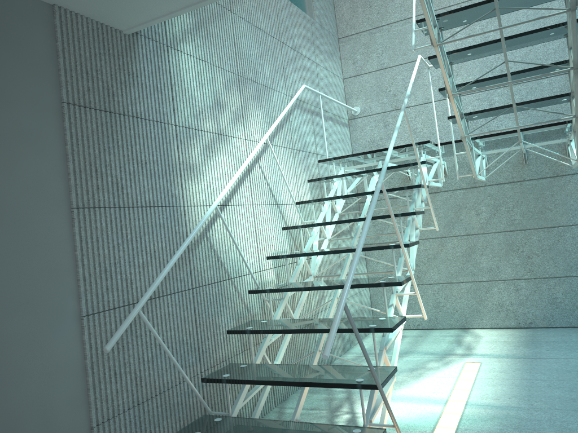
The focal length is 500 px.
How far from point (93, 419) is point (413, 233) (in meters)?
1.96

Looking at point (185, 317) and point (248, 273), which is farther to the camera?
point (248, 273)

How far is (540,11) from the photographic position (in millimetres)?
4086

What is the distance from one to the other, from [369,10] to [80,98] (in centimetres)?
348

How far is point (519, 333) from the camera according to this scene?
3999 millimetres

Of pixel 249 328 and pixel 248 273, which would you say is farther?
pixel 248 273

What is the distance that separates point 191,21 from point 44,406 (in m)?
1.98

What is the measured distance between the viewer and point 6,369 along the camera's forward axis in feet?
5.19

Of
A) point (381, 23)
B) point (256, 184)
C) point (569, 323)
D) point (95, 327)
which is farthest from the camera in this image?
point (381, 23)

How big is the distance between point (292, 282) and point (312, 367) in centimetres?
74

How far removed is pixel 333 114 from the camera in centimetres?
450

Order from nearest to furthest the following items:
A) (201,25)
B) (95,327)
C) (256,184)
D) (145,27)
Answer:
(95,327) < (145,27) < (201,25) < (256,184)

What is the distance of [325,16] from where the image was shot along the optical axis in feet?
15.3

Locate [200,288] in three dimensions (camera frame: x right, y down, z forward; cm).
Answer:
(-44, 45, 248)

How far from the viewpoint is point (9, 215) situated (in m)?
1.66

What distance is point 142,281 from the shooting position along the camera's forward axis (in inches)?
84.0

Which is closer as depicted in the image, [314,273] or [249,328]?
[249,328]

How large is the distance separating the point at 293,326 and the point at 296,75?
2.17 metres

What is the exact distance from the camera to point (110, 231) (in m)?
2.02

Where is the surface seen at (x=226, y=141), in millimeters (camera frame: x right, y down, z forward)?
(-358, -330, 2873)

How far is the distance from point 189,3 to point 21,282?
4.07ft

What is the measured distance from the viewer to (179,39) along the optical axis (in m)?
2.60

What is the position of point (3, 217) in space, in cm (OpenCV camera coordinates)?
(-93, 6, 164)
